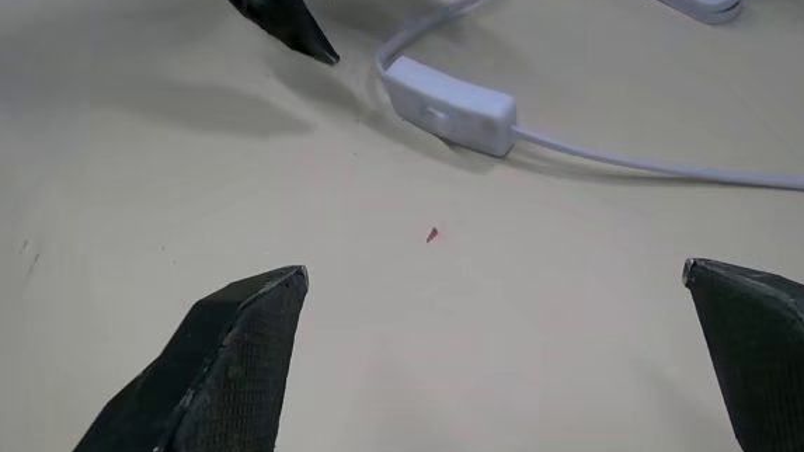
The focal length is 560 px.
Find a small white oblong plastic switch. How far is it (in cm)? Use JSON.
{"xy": [469, 115], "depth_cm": 21.9}
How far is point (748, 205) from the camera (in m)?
0.207
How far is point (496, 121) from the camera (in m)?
0.215
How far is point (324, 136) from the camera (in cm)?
24.6
